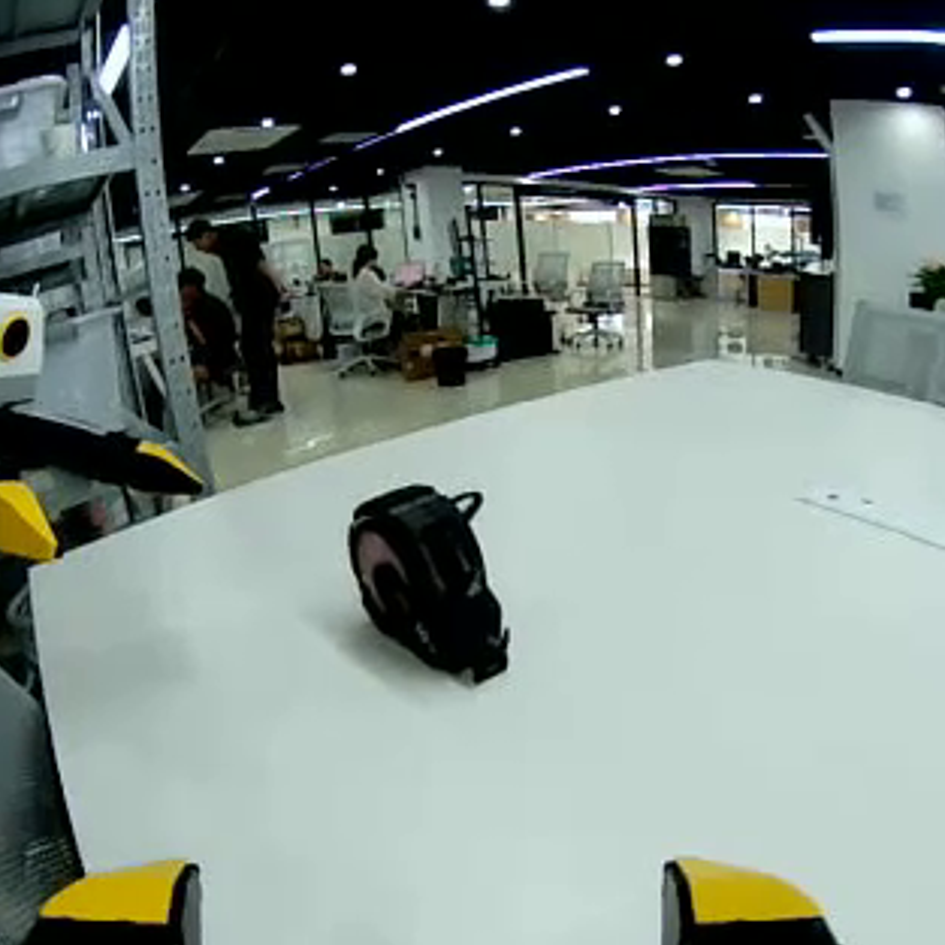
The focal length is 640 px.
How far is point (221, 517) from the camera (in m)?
0.58
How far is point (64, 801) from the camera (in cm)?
28.4
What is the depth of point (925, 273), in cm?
243.0
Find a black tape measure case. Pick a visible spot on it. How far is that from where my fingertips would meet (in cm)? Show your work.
Where the fingertips would meet: pixel (455, 857), depth ≈ 12.5 cm
Black tape measure case: pixel (430, 599), depth ≈ 31.7 cm
Forward = object depth - fingertip depth = 31.7 - 12.5 = 19.2 cm
Right of the fingertips ≈ -0.7 cm
Down from the fingertips ≈ -4.5 cm
Total distance = √(forward² + right² + down²) = √(19.2² + (-0.7)² + (-4.5)²) = 19.7 cm
